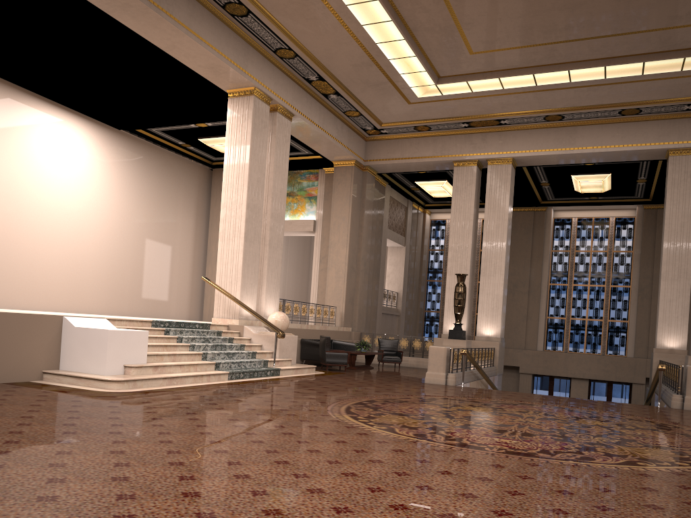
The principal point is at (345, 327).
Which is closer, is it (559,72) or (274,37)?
(274,37)

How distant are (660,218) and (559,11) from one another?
42.1 feet

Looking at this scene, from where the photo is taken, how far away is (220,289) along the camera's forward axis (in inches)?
507

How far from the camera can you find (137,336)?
9086mm

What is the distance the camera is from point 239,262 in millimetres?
13469

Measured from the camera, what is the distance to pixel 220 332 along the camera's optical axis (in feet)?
41.8

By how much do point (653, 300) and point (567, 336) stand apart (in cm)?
332

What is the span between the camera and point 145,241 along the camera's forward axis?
18.4 meters

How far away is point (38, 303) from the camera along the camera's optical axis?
15.1m

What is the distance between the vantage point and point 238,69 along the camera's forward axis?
41.6 ft

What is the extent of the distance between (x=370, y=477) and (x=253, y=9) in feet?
35.0

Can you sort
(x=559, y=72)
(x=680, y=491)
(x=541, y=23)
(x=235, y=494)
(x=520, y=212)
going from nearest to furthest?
(x=235, y=494) < (x=680, y=491) < (x=541, y=23) < (x=559, y=72) < (x=520, y=212)

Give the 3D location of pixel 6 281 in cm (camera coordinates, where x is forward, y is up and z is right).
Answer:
(1431, 110, -816)

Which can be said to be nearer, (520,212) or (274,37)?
(274,37)

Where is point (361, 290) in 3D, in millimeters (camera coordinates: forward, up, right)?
(19394, 1203, 517)

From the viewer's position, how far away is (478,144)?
17641 millimetres

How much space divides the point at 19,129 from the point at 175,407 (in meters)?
11.0

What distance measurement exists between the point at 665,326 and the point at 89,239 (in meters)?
15.7

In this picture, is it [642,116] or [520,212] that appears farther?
[520,212]

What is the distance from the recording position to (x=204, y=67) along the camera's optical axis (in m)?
12.5

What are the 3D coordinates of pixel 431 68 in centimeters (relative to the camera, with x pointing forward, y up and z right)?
(1427, 621, 207)

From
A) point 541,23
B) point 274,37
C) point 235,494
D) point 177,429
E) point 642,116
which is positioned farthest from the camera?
point 642,116

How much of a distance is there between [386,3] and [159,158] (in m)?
9.94
